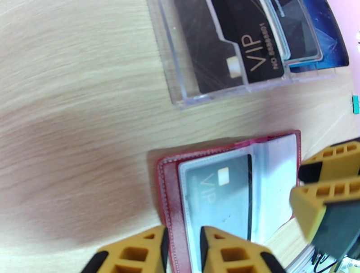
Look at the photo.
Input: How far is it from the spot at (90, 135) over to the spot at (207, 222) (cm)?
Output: 9.4 cm.
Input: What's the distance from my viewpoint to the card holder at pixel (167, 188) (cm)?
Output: 11.4 cm.
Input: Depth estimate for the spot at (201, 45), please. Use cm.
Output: 10.0 cm.
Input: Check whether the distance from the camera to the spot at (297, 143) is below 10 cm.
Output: No.
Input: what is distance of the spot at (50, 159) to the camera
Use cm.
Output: 8.5 cm.
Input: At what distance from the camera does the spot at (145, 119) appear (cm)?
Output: 10.8 cm.
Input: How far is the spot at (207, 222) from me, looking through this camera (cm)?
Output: 12.1 cm.
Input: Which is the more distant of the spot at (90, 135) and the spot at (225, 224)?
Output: The spot at (225, 224).
